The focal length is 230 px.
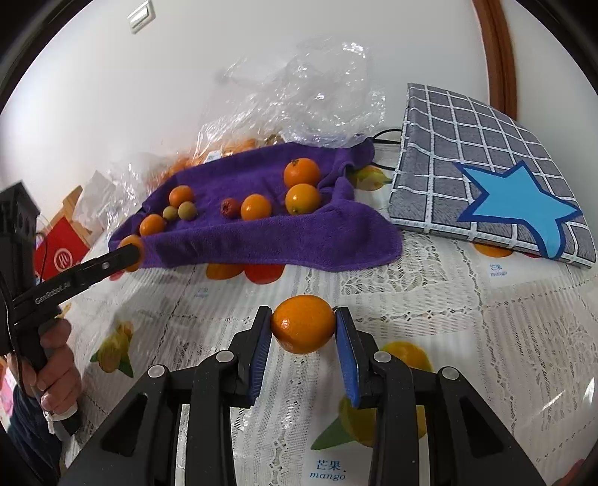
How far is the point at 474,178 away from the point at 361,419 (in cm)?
24.0

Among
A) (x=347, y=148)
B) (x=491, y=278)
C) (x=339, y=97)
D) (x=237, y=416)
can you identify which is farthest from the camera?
(x=339, y=97)

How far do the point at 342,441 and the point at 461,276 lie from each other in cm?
13.2

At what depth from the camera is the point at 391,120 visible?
0.422 m

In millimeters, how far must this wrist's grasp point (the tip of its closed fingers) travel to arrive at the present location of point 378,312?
48

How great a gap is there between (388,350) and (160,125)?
713mm

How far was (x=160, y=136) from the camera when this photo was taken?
504 mm

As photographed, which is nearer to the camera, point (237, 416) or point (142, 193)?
point (237, 416)

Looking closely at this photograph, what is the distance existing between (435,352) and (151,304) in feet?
0.815

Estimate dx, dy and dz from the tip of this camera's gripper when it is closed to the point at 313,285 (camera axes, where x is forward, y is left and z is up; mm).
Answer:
(41, -6, 14)

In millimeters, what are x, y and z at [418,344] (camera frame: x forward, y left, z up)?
(117, -68, -53)

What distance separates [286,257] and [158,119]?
2.009ft

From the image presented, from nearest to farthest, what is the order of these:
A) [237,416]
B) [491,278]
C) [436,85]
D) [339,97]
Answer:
1. [237,416]
2. [491,278]
3. [339,97]
4. [436,85]

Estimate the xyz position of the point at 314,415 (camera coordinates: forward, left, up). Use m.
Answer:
(0.102, -0.006, -0.086)

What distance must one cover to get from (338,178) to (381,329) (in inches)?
5.57

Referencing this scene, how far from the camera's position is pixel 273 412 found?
0.107 metres

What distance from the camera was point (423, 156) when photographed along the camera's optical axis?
0.223 metres

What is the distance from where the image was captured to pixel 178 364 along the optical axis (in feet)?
0.463

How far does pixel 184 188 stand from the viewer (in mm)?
313

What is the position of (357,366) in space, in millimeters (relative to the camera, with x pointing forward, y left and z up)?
(74, -19, -40)

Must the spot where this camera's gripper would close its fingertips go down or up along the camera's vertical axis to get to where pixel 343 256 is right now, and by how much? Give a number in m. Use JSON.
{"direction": "up", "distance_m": 0.035}

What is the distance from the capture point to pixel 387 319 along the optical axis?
13.5cm

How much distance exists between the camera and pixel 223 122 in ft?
1.380

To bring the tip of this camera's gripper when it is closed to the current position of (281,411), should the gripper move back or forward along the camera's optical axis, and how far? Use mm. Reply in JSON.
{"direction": "back", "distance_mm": 22}

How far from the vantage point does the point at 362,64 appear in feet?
0.705

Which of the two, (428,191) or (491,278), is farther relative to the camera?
(428,191)

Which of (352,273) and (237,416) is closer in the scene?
(237,416)
